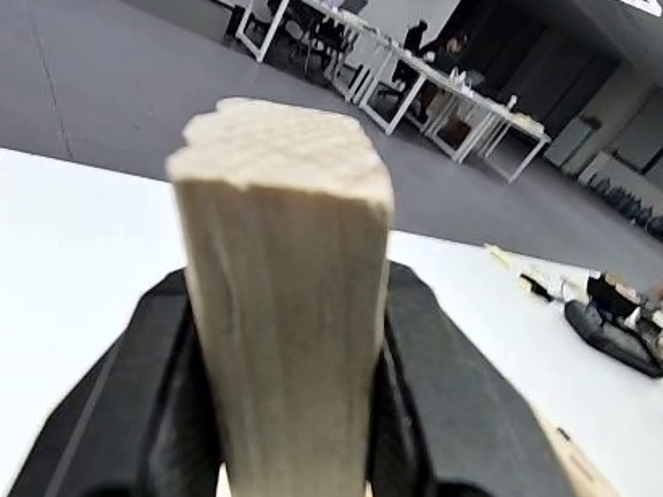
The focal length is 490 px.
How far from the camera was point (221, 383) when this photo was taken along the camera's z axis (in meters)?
0.067

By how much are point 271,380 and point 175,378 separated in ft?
0.044

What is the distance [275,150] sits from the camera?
0.064 meters

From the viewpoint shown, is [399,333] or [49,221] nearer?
[399,333]

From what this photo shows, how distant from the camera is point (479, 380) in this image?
2.43 inches

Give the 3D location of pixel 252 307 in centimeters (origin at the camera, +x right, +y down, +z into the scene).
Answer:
(-1.0, 0.8, 6.2)

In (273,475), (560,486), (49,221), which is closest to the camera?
(560,486)

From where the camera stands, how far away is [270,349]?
0.213 ft

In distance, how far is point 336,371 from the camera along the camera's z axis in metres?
0.067

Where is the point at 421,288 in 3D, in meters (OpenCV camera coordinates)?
(0.014, 0.006, 0.078)

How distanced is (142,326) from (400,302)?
37 mm

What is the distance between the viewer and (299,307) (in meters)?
0.062

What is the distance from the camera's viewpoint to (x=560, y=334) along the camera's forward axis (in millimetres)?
834

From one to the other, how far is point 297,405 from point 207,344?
1.6 centimetres

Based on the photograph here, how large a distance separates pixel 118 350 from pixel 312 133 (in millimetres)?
41

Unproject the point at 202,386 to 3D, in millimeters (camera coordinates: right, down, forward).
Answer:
(-18, 19, 68)

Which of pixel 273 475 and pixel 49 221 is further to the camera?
pixel 49 221

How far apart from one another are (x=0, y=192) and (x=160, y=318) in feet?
1.341

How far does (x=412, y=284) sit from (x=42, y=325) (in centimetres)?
31.7

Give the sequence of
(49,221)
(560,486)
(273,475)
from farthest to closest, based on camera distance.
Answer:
1. (49,221)
2. (273,475)
3. (560,486)

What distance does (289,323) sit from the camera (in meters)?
0.063

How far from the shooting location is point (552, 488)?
52 millimetres

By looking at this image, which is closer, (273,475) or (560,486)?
(560,486)
